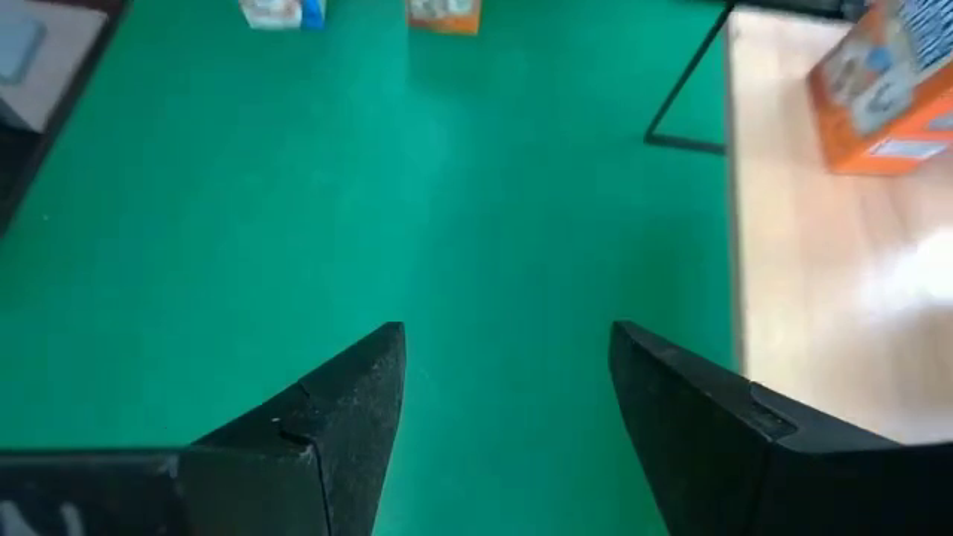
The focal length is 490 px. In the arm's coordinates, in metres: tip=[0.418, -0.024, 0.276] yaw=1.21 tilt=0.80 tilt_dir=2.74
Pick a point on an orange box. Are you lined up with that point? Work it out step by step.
Orange box: at (882, 79)
Where the gripper would land if lowered straight down: (478, 450)
Offset right in the image: about 0.199 m
Offset up in the image: about 0.162 m
Image right, in the arm's axes = (cos(yaw), sin(yaw)) = (cos(1.21), sin(1.21)) = (0.353, 0.936)
Image up, in the arm's axes = (-sin(yaw), cos(yaw)) = (-0.936, 0.353)
Move = offset right * image right + offset up * image up = 0.199 * (0.353, 0.936) + 0.162 * (-0.936, 0.353) = (-0.081, 0.243) m
Target = tip + move = (0.418, -0.024) + (-0.081, 0.243) = (0.337, 0.219) m
Distance to move = sqrt((-0.081)^2 + 0.243^2) = 0.256 m
Lined up (within 0.02 m)? 0.256 >= 0.02, so no
